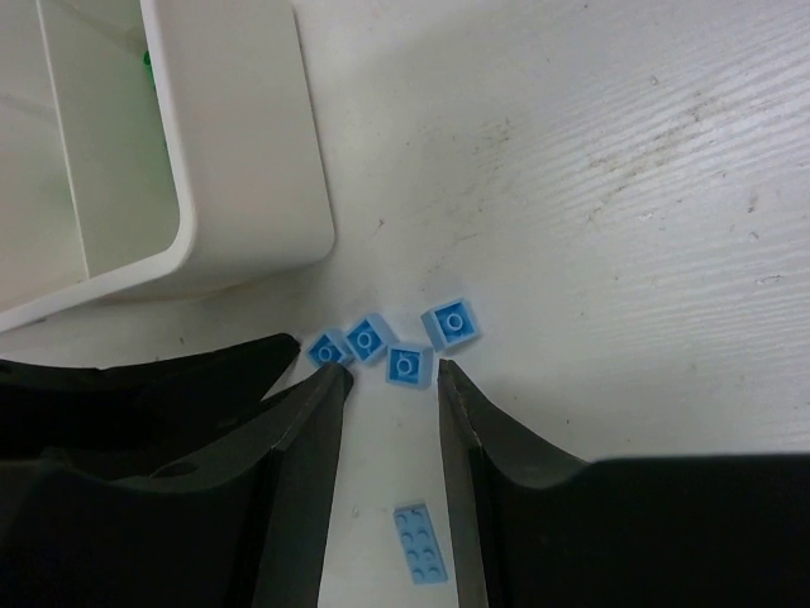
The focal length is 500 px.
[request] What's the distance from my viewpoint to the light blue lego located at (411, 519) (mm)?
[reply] 212
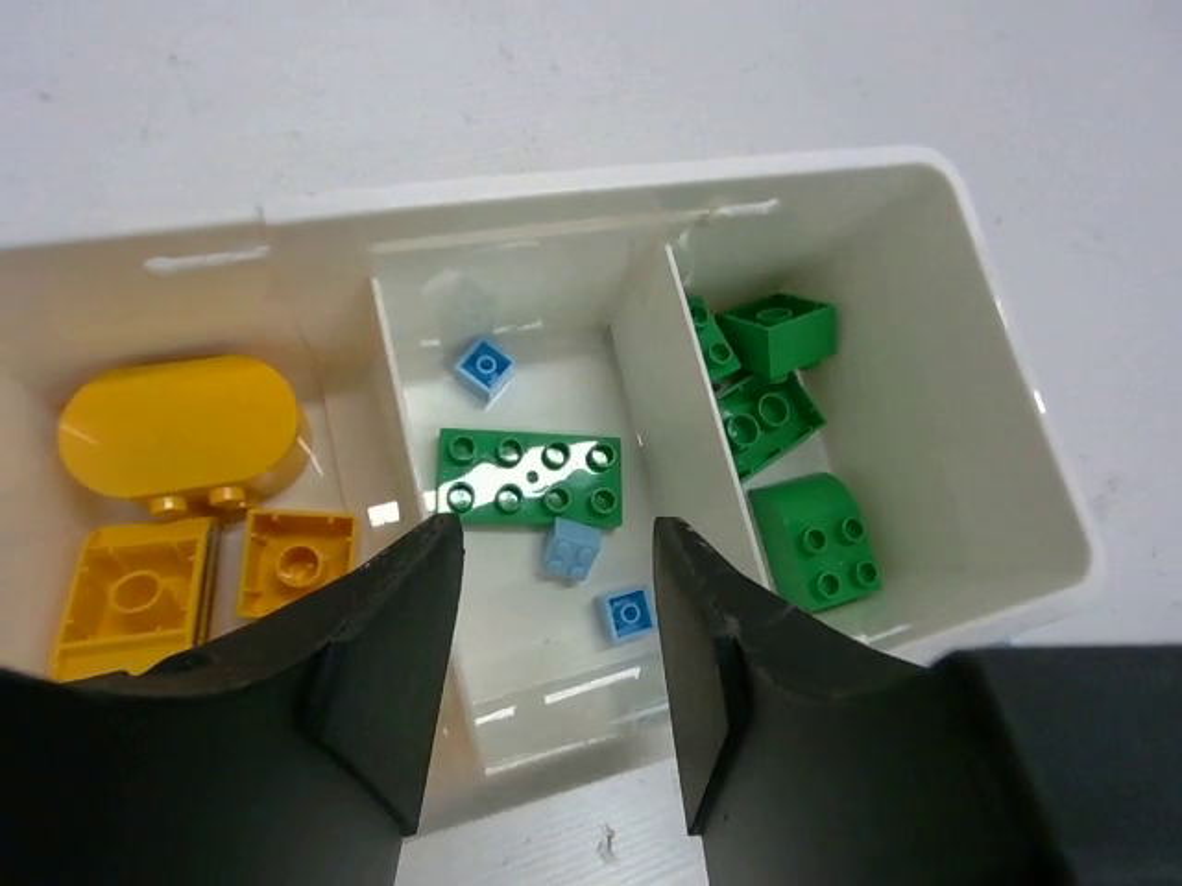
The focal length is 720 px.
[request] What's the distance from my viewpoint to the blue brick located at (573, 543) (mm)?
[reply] 238
